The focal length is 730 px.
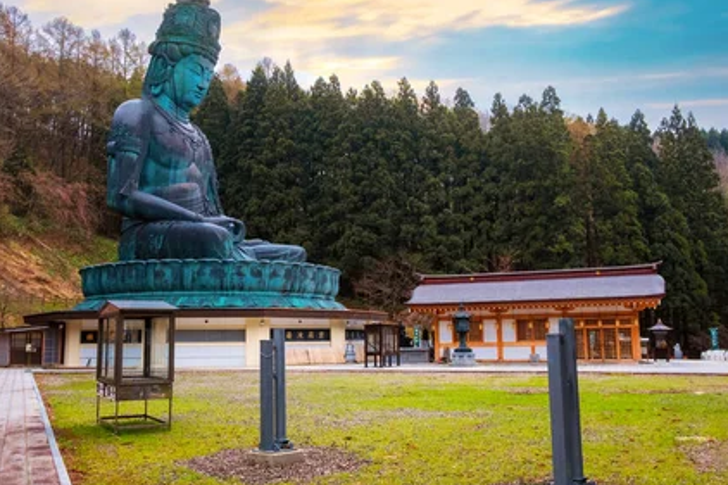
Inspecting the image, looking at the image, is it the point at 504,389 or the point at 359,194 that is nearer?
the point at 504,389

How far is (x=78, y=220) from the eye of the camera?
45550 millimetres

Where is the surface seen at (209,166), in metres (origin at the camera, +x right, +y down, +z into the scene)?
(-5.95, -2.93, 27.84)

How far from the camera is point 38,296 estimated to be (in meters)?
37.0

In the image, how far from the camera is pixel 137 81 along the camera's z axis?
53.6 m

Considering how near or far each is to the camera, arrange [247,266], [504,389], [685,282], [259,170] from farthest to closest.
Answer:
[259,170] → [685,282] → [247,266] → [504,389]

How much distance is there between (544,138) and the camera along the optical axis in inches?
1632

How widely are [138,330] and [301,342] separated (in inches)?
636

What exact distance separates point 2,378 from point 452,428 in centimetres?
1358

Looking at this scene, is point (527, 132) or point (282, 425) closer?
point (282, 425)

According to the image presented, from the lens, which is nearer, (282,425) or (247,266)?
(282,425)

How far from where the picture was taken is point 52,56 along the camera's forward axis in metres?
52.1

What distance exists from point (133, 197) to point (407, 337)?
67.7 feet

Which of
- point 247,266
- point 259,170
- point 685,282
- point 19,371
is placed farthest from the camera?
point 259,170

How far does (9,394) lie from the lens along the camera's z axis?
1382 centimetres

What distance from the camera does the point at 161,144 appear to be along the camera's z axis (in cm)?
2591

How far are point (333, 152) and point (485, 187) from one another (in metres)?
9.52

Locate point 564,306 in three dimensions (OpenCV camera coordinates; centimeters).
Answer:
(720, 228, 2624)

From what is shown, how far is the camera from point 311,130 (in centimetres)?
4668

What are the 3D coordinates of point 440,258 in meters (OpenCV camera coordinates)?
(4.45, 0.89, 42.31)

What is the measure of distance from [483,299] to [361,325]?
535 cm

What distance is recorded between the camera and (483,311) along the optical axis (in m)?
27.9

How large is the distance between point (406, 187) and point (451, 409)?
33847 millimetres
